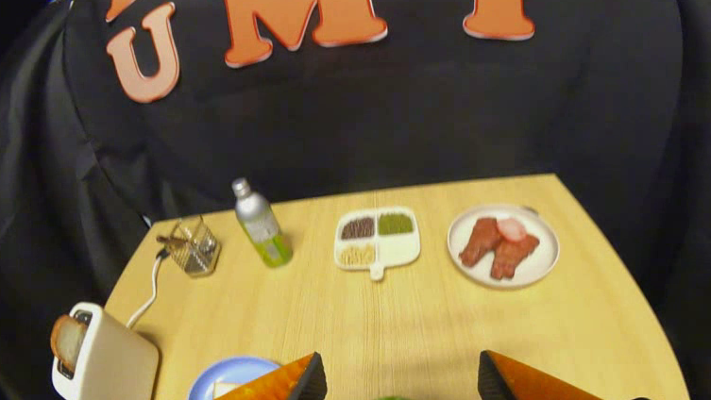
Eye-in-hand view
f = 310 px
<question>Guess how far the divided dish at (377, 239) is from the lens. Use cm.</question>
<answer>Roughly 56.8cm</answer>
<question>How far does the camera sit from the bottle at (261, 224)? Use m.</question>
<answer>Roughly 0.510m</answer>
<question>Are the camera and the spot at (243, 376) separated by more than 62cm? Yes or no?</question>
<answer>No</answer>
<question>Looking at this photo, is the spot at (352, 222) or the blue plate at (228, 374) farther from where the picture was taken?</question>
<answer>The spot at (352, 222)</answer>
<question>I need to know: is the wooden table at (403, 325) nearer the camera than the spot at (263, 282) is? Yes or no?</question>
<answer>Yes</answer>
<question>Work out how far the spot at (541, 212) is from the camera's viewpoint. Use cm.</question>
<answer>Roughly 53.7cm</answer>
